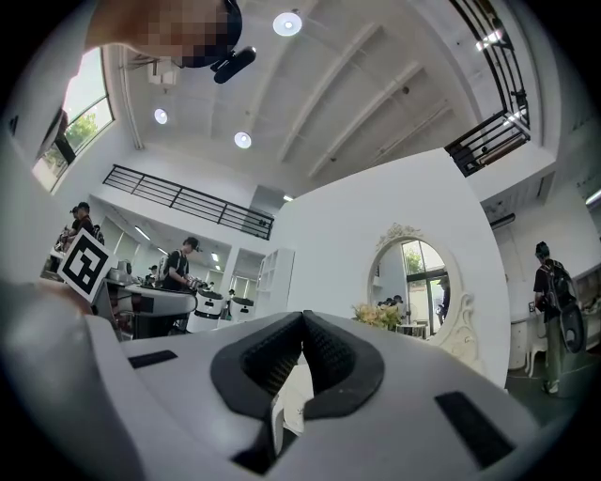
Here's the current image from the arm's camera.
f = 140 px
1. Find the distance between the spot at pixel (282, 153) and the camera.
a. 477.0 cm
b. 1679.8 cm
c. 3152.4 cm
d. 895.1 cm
a
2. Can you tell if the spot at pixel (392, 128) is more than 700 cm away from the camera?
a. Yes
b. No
b
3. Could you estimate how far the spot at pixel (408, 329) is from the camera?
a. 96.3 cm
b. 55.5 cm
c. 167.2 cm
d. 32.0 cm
b
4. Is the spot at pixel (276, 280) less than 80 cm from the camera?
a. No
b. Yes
a
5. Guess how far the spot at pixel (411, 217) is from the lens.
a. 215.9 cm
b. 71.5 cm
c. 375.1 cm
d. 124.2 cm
b
